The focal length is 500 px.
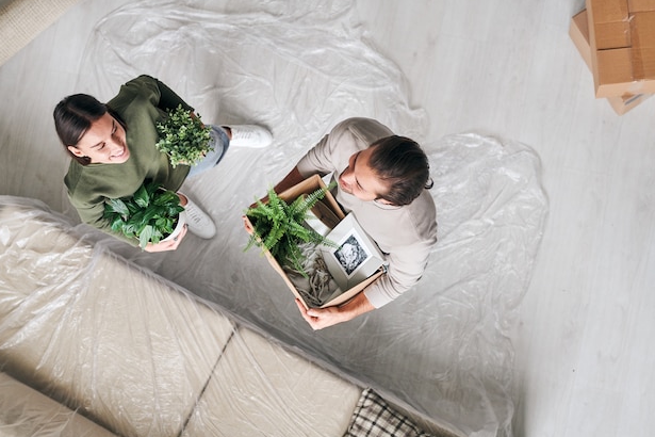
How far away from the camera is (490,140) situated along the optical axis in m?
2.18

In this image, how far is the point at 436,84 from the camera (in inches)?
89.0

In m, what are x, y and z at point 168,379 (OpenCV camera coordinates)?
(-0.58, 0.59, 1.81)

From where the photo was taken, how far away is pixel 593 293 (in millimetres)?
2094

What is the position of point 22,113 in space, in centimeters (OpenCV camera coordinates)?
(-144, -50, 235)

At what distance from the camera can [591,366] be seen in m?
2.06

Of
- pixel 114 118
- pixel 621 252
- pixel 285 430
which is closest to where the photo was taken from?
pixel 114 118

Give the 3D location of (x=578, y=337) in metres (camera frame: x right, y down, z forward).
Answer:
(1.05, 0.50, 2.08)

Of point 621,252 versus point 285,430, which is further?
point 621,252

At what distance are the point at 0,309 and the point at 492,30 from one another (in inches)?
91.7

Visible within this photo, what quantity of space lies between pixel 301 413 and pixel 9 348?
3.57 ft

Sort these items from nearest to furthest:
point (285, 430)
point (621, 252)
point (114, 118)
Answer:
point (114, 118) < point (285, 430) < point (621, 252)

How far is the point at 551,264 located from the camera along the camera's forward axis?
2.12m

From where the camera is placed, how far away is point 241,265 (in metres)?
2.19

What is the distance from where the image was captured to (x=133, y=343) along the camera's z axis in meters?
1.82

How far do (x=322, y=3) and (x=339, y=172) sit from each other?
1.10m

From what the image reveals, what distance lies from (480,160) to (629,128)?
67cm

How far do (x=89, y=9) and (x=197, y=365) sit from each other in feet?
5.80

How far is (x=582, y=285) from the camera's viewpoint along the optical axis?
2.10 metres

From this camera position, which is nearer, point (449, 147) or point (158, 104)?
point (158, 104)

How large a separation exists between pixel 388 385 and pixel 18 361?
4.64 feet

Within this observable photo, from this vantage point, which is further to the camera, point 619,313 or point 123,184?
point 619,313

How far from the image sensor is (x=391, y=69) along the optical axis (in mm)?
2245
